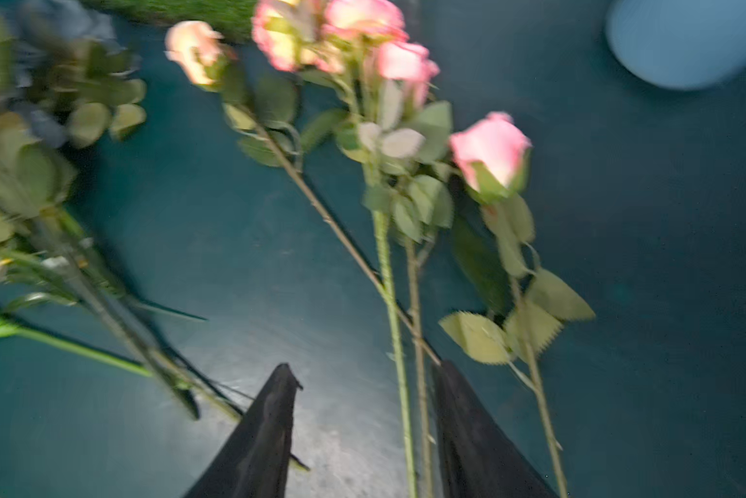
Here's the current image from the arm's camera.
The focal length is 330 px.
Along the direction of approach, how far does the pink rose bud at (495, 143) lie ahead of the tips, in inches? 6.6 inches more.
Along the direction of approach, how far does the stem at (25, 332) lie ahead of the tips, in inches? 5.7 inches more.
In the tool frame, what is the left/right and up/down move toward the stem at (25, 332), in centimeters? Shift 29.6 centimeters to the left and 13.8 centimeters down.
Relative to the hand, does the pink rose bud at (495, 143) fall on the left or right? That's right.
